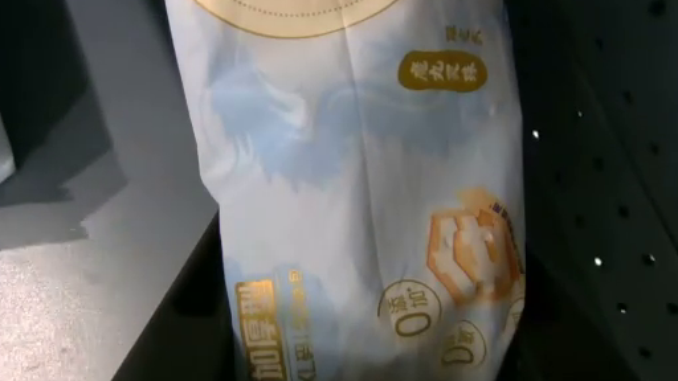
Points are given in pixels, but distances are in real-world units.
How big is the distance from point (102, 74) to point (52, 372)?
12.2 centimetres

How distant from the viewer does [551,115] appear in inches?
9.36

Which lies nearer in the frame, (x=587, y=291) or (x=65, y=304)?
(x=65, y=304)

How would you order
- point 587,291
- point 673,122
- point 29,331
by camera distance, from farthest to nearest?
point 587,291 → point 673,122 → point 29,331

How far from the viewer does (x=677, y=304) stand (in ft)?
0.714

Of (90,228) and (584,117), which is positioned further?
(584,117)

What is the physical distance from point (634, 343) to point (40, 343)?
278mm

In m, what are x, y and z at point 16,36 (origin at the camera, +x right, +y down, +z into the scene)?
(-0.138, -0.066, 0.184)

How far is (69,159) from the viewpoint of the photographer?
177 millimetres

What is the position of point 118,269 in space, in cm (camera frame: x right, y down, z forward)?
(-8.8, 3.2, 17.3)

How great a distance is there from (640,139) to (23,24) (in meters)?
0.279

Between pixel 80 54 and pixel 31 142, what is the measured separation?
0.143 ft

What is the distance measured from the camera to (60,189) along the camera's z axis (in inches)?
6.80

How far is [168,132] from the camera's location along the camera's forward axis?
0.192 m

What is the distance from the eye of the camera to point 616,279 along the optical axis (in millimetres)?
238

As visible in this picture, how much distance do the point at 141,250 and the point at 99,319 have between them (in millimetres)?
30

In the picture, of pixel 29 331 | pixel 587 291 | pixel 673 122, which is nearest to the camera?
pixel 29 331

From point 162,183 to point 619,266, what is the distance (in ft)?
0.756

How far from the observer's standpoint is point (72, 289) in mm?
165

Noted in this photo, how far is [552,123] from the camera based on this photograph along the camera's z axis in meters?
0.239

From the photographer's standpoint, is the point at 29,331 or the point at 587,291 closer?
the point at 29,331

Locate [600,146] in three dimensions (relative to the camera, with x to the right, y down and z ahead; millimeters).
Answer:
(129, -22, 224)

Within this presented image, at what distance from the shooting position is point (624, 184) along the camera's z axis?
8.70 inches
